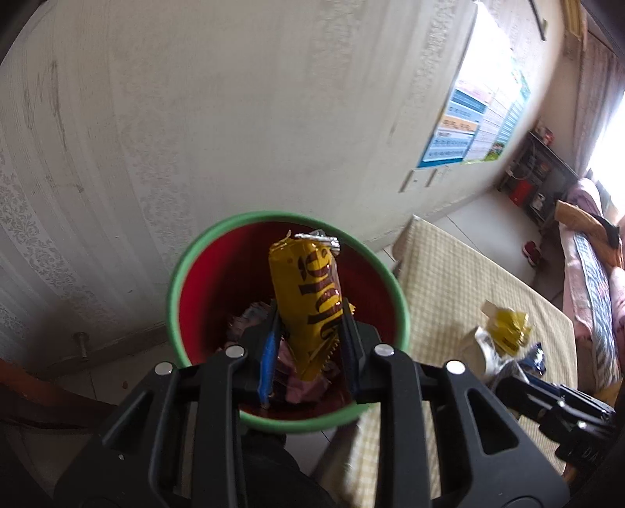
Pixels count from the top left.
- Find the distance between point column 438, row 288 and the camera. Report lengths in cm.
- Roughly 30.4 centimeters.
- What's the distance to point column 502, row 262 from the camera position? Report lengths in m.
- Roughly 1.117 meters.
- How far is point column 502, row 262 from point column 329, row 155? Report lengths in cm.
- 134.3 centimeters or so.
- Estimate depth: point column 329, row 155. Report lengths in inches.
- Looks like 17.4 inches.
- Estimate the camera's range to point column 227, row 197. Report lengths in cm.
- Somewhere near 38.4 centimeters.
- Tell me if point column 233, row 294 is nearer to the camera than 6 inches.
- Nope.
